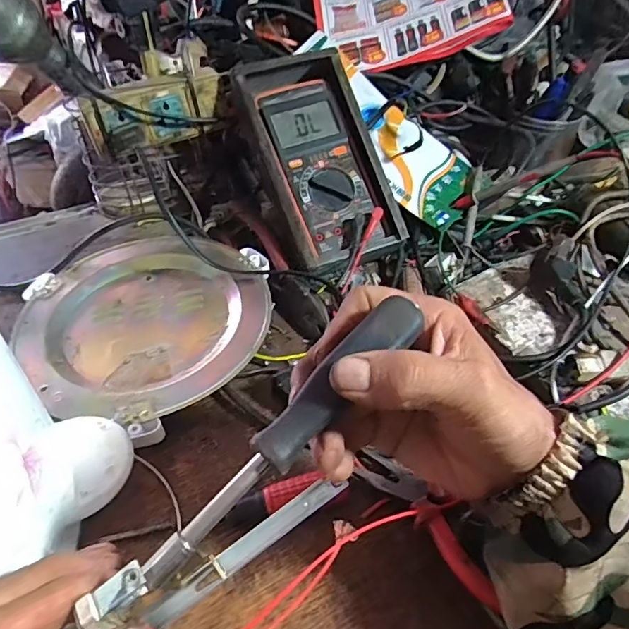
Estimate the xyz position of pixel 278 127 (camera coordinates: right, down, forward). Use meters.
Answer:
(-0.035, -0.179, 0.484)

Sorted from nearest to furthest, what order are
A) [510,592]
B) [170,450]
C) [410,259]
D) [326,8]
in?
1. [510,592]
2. [170,450]
3. [410,259]
4. [326,8]

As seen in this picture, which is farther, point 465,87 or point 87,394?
point 465,87

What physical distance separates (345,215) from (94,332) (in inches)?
9.75

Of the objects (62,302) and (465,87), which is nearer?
(62,302)

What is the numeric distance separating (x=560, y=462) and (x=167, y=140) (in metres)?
0.45

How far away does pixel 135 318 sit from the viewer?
43.4 cm

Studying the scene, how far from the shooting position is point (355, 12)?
62.3cm

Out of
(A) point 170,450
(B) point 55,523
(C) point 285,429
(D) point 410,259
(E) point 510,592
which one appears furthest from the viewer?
(D) point 410,259

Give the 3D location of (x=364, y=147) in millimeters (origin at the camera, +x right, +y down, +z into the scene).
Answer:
(49, -162, 484)

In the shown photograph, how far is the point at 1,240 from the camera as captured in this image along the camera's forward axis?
539 millimetres

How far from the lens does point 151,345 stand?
1.339ft

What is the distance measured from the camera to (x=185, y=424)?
368mm

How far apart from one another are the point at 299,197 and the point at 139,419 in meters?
0.25

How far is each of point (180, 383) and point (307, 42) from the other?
41.2 centimetres

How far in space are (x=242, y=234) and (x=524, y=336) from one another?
28.7 centimetres

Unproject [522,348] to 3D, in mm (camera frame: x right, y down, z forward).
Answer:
(170, 28, 396)

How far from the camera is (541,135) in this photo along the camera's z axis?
1.821 feet

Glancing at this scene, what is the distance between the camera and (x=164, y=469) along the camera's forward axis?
34.1 cm

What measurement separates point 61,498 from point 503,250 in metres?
0.47

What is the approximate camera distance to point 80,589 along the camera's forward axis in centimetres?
18.6

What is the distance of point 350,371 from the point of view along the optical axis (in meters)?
0.20
